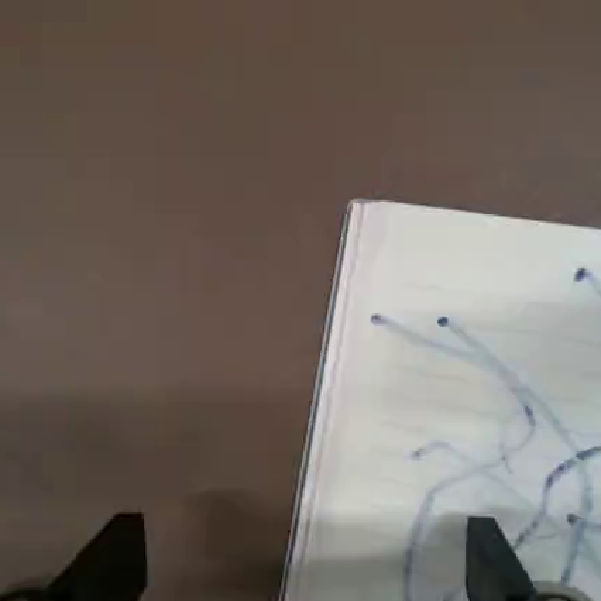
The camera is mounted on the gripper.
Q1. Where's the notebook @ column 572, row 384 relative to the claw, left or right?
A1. right

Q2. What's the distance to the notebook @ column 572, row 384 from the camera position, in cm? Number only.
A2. 15.1

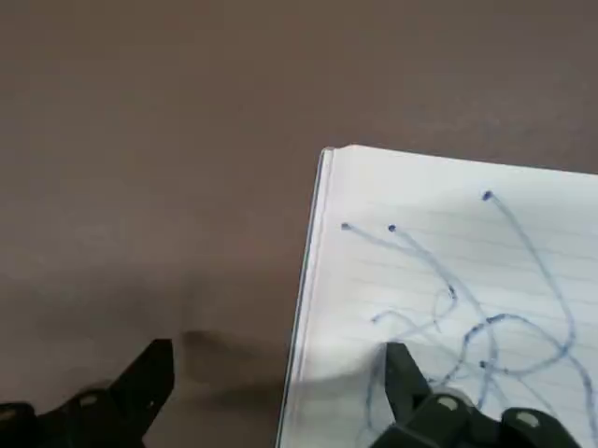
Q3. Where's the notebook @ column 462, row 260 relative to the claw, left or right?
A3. right

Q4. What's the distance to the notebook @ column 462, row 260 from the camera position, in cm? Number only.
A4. 14.3

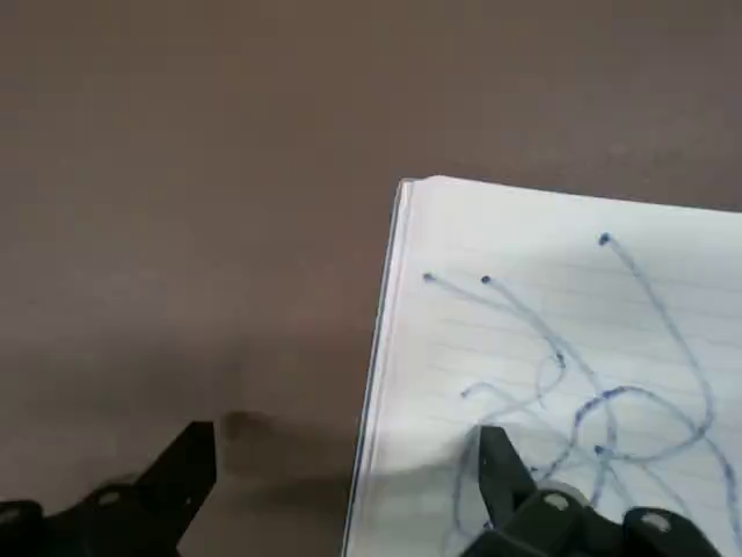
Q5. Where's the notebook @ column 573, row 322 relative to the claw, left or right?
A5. right

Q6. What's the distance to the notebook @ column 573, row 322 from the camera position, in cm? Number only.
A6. 14.3

